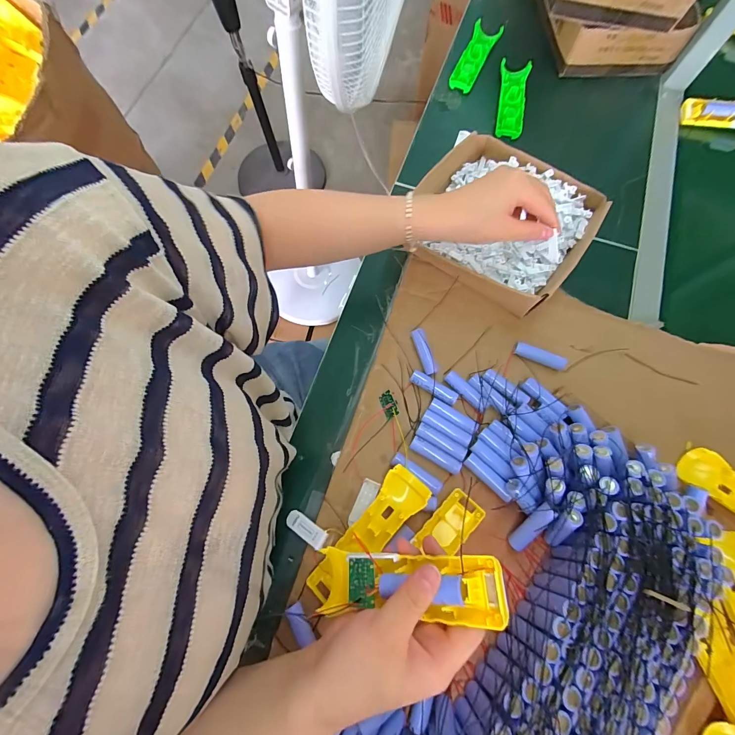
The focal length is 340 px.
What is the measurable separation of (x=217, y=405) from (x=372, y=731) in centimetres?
33.3

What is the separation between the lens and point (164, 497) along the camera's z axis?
0.212 meters

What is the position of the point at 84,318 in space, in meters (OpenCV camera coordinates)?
(-0.156, -0.027, 0.189)

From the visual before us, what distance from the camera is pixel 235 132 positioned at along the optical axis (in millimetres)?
1507

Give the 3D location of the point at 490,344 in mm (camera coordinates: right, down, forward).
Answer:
(174, -32, 485)

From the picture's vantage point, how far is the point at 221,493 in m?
0.245

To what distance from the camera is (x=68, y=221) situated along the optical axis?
0.604ft

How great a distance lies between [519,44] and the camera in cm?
64.6

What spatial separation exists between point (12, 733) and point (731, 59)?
135.0 centimetres

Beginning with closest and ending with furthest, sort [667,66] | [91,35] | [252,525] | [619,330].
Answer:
[252,525], [619,330], [667,66], [91,35]

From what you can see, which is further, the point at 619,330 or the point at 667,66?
the point at 667,66

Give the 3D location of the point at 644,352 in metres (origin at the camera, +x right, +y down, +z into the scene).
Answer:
(0.380, -0.021, 0.471)

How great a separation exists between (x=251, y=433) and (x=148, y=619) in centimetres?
13.2

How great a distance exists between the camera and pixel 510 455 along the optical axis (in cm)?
41.3

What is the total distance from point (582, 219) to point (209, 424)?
556 mm

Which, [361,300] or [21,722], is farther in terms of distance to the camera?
[361,300]

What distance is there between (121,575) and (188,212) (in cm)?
26.1

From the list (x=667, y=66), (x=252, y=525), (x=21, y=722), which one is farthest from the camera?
(x=667, y=66)

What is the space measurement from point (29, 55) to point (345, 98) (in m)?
0.628

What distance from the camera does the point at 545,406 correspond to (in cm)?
43.3

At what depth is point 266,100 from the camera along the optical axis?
4.533ft

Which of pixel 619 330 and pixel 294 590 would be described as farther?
pixel 619 330

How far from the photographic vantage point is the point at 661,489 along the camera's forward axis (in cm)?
35.7
